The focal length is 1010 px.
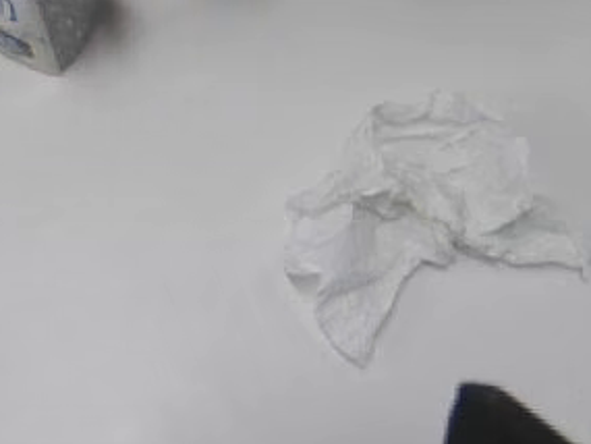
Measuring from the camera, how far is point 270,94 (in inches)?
16.10

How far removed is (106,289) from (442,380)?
4.93 inches

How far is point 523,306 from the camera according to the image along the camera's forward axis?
1.259 feet

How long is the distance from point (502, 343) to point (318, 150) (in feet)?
0.322

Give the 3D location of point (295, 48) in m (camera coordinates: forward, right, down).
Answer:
(0.417, 0.000, -0.071)

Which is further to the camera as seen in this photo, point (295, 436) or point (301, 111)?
point (301, 111)

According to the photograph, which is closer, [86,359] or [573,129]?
[86,359]

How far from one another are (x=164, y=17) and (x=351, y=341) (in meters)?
0.156

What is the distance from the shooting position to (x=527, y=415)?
0.372ft

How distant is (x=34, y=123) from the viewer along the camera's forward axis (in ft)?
1.310

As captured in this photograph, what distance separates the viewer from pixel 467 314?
381 mm

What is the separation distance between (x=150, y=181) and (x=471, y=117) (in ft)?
0.401

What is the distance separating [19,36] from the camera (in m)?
0.380

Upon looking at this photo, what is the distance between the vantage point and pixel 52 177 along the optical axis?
39.1 centimetres

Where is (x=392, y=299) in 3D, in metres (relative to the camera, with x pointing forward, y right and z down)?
(0.378, 0.035, 0.028)

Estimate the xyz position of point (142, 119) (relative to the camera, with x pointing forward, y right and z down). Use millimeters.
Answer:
(402, -61, -41)

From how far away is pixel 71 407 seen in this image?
360 millimetres

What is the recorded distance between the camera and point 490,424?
0.109m

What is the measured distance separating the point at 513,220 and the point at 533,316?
35mm

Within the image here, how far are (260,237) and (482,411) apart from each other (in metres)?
0.277
